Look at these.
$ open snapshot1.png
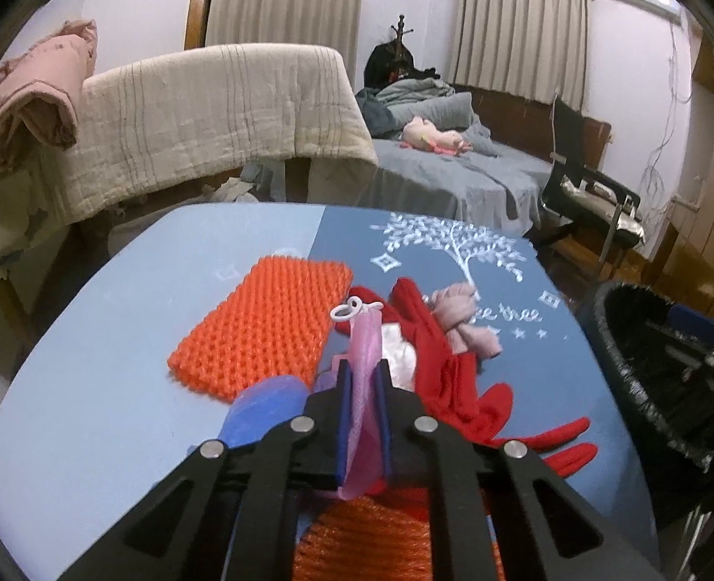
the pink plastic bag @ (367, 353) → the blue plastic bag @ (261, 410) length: 2.2 inches
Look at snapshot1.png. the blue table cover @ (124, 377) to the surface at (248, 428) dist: 5.5 inches
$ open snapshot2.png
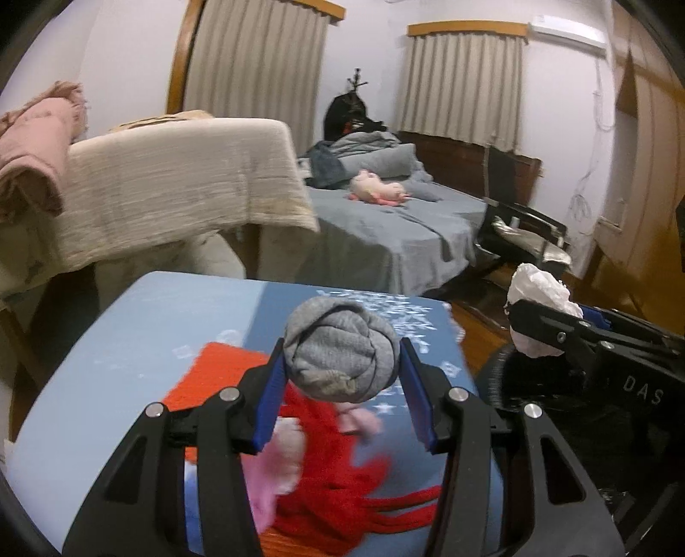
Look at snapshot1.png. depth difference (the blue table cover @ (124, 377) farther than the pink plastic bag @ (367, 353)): 1.6 inches
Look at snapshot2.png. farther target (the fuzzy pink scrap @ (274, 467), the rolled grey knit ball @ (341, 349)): The fuzzy pink scrap
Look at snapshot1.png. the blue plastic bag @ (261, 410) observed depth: 4.8 inches
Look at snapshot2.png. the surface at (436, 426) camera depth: 2.6 inches
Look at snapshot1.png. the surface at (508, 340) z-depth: 8.8 inches
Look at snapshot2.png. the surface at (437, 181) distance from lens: 105.4 inches
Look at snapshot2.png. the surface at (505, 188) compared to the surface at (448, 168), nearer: The surface at (505, 188)
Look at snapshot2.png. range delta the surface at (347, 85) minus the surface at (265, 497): 95.7 inches
